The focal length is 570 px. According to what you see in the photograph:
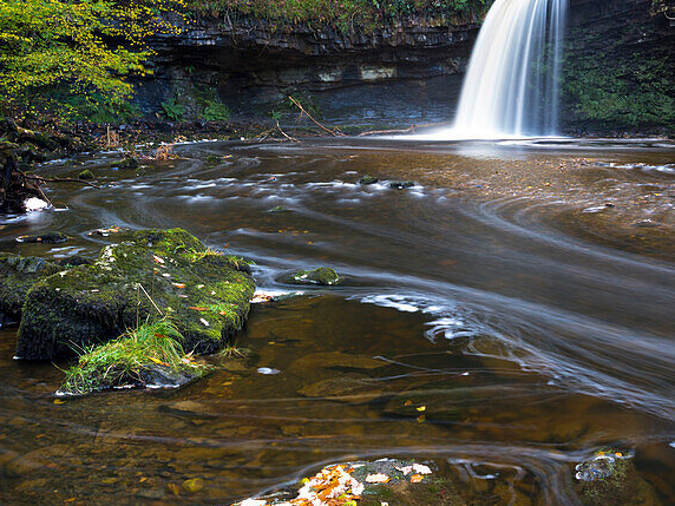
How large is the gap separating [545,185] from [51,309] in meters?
7.08

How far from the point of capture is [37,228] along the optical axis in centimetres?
664

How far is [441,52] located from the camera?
19.8 m

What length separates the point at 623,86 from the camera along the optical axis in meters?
16.2

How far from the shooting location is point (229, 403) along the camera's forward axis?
107 inches

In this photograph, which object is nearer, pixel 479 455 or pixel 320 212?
pixel 479 455

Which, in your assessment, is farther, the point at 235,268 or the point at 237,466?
the point at 235,268

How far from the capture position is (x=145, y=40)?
18308mm

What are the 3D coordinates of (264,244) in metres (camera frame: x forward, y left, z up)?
(5.85, 0.65, 0.11)

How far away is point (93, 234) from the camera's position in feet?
20.2

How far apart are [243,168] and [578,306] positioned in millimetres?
9214

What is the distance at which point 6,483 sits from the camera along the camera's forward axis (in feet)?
7.41

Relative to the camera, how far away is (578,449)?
212cm

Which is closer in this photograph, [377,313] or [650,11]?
[377,313]

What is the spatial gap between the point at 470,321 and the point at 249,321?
4.42 ft

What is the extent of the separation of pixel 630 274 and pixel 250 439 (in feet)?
10.8

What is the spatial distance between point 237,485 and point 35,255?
3.95 metres

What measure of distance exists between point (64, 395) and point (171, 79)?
59.8 ft

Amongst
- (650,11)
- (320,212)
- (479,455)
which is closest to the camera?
(479,455)

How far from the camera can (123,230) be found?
247 inches

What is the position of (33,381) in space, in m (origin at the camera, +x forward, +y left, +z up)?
(3.08, 1.35, -0.57)

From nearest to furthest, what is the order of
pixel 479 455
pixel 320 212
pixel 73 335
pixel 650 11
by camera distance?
1. pixel 479 455
2. pixel 73 335
3. pixel 320 212
4. pixel 650 11

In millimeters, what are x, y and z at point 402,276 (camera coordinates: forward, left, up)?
(4654, -555, -177)
